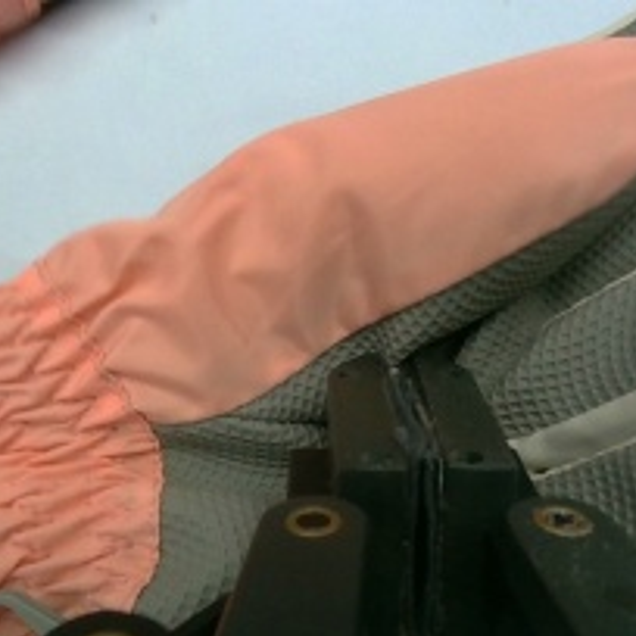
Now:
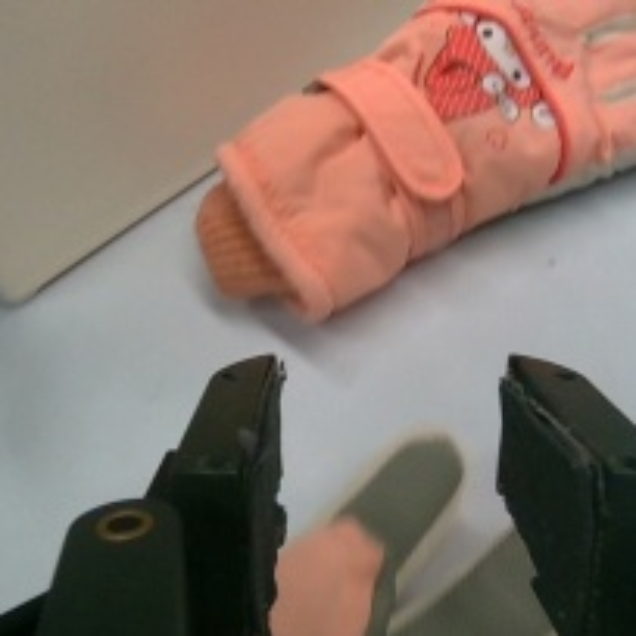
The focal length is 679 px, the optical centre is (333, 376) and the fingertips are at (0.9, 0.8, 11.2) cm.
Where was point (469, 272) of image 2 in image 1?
[62, 48]
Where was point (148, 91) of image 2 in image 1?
out of view
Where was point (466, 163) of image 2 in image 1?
out of view
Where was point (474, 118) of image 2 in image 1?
out of view
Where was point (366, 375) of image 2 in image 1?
out of view
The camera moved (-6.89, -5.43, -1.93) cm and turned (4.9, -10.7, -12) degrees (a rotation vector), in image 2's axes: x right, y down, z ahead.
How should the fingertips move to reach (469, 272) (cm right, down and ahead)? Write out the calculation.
Same point in image 1: (62, 48)
Lens distortion: small
Corrected for the turn = (62, 48) rotated by (-4.9, 10.7, 12) degrees = (268, 97)
Parallax in x = 268 - 469 = -201 px
Pixels from centre = 268 - 333 = -65 px
Depth = (focal length · move right - pixels from centre · move ahead) / parallax = (679 · (-6.89) - (-65) · (-1.93)) / (-201) = (-4678.31 - 125.45) / (-201) = -4803.76 / (-201) = 23.9 cm
Right of the camera = (x - centre x) · depth / focal length = (469 - 333) · 23.9 / 679 = 4.8 cm
Down from the camera = (y - centre y) · depth / focal length = (272 - 376) · 23.9 / 679 = -3.7 cm
From the fingertips = (right, down, depth) - fingertips = (4.8, -3.7, 23.9) - (0.9, 0.8, 11.2) = (3.9, -4.5, 12.7) cm
Between the fingers? no
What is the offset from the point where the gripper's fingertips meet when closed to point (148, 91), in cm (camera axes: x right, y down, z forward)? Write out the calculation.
Same point in image 1: out of view, so can't triangulate
Depth by eye ≈ 25.6 cm
Right of the camera = (x - centre x) · depth / focal length = (148 - 333) · 25.6 / 679 = -7.0 cm
Down from the camera = (y - centre y) · depth / focal length = (91 - 376) · 25.6 / 679 = -10.7 cm
From the fingertips = (right, down, depth) - fingertips = (-7.0, -10.7, 25.6) - (0.9, 0.8, 11.2) = (-7.9, -11.5, 14.4) cm
Between the fingers? no
